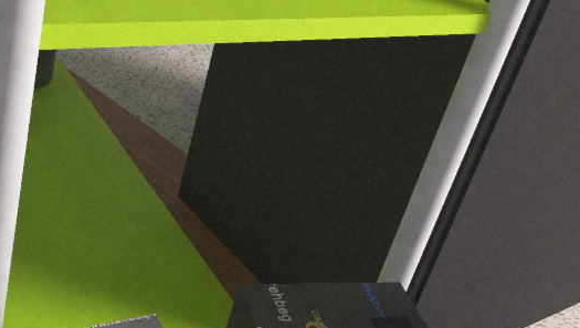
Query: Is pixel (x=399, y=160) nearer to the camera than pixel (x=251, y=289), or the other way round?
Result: Going with pixel (x=251, y=289).
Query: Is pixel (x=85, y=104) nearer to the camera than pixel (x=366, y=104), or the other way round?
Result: Going with pixel (x=366, y=104).
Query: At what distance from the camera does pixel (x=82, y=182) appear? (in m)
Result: Around 0.692 m.
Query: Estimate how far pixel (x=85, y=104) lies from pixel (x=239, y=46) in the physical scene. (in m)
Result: They're about 0.207 m apart.
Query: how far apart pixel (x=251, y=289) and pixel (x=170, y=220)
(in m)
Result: About 0.336 m.
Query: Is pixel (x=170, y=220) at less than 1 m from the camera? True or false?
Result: True.
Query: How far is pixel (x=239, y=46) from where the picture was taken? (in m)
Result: The camera is 0.637 m from pixel (x=239, y=46).
